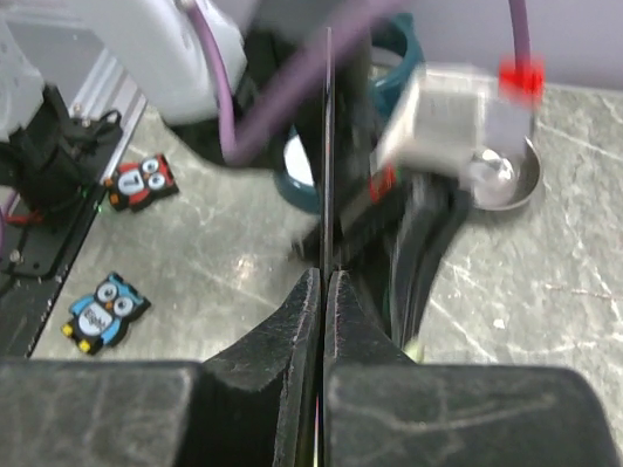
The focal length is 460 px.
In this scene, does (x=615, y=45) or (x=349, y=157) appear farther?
(x=615, y=45)

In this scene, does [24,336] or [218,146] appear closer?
[218,146]

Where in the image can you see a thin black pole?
(328, 146)

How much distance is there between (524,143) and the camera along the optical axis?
21.2 centimetres

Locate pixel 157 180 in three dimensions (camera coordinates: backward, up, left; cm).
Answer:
(-51.2, 5.8, 16.7)

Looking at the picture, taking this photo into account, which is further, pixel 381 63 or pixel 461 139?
pixel 381 63

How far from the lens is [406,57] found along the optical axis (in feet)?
1.652

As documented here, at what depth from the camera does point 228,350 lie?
88 millimetres

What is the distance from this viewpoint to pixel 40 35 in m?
0.655

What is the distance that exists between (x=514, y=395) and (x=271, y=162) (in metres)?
0.301

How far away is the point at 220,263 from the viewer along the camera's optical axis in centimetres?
48.1

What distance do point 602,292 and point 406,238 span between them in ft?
1.057

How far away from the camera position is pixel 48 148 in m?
0.433

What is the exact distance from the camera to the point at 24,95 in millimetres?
383

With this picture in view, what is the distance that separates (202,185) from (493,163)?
0.332 metres

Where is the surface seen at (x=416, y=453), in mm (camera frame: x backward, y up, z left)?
(-30, -14, -7)

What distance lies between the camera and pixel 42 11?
0.676m

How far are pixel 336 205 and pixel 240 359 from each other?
7.64 inches
